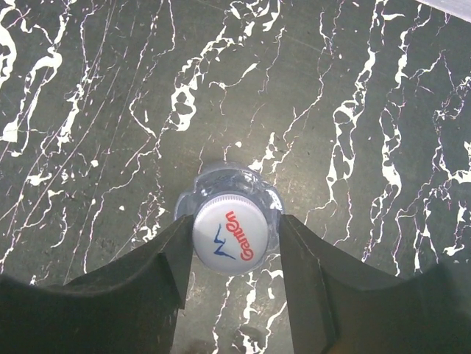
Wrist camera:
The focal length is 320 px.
Quick one: the bottle relative to the gripper fingertips, in inches, axes x right, y down, z forward? (0.0, -0.4, -0.7)
